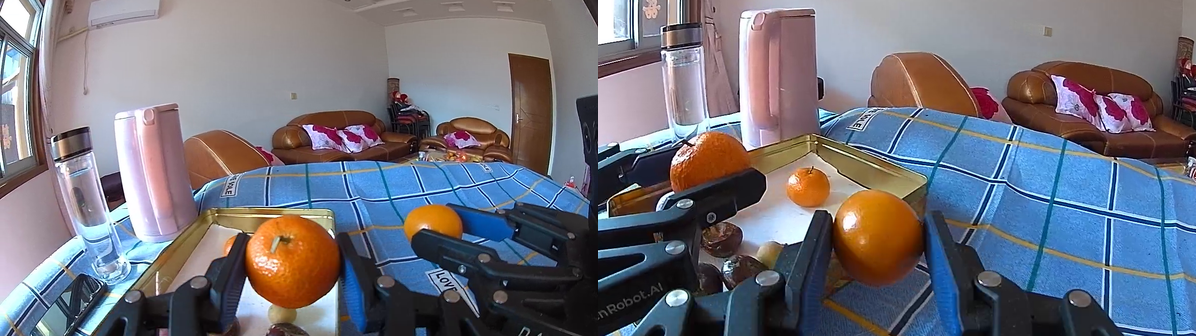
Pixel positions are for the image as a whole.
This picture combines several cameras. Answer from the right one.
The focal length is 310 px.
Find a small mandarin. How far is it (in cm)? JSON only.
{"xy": [808, 186], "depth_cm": 31.2}
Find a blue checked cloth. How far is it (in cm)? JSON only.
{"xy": [1099, 221], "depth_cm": 27.4}
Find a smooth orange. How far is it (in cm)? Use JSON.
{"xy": [878, 237], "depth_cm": 10.3}
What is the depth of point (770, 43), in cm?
37.3
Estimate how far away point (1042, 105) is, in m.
2.195
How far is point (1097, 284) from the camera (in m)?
0.206
